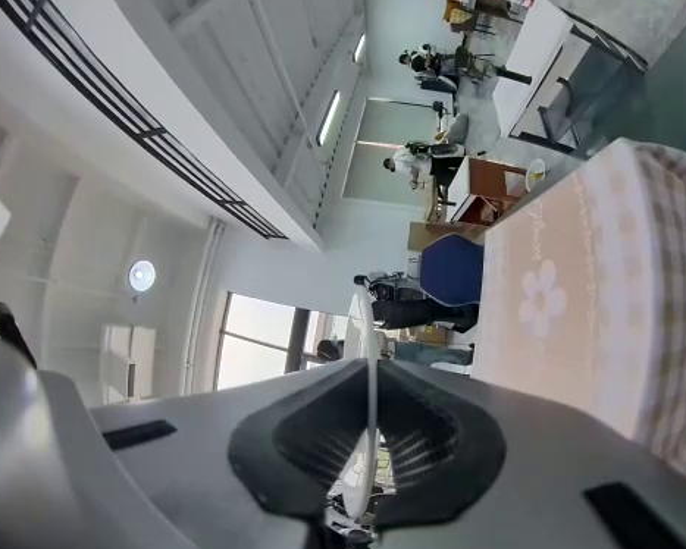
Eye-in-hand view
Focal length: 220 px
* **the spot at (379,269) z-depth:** 4.11 m.
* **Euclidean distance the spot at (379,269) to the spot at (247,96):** 3.33 m.
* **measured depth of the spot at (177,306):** 4.27 m.
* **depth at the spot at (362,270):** 4.17 m.
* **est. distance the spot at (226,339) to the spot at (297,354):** 1.68 m.
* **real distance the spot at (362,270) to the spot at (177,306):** 3.94 m.
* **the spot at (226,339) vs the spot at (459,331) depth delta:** 3.14 m.
